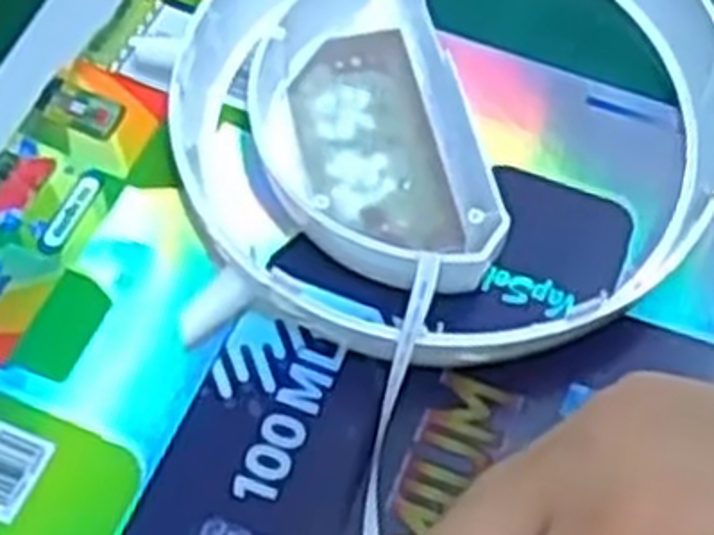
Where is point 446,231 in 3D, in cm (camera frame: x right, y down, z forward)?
(2.6, -1.0, 36.7)

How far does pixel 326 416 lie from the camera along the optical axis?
0.347 metres

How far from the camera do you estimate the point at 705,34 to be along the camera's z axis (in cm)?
37.1

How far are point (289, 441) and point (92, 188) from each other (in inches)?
3.79

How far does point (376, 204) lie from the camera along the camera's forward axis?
36.9cm

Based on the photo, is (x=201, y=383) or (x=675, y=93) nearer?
(x=201, y=383)

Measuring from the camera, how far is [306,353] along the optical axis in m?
0.354

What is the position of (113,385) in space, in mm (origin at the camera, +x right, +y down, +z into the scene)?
(-64, 31, 352)

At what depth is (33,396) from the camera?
0.350m

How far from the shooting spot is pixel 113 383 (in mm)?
352

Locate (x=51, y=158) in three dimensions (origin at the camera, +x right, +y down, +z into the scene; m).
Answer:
(-0.088, -0.032, 0.384)

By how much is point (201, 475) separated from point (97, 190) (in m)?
0.092

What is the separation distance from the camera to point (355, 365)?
353 mm

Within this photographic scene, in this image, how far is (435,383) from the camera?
349 millimetres

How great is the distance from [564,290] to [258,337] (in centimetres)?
8.5

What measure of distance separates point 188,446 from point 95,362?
0.115ft

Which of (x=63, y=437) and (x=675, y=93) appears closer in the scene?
(x=63, y=437)

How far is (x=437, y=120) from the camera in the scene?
0.384 metres

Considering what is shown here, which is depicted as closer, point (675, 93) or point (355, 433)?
point (355, 433)

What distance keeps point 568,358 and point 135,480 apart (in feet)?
0.385

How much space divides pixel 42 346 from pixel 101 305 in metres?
0.019
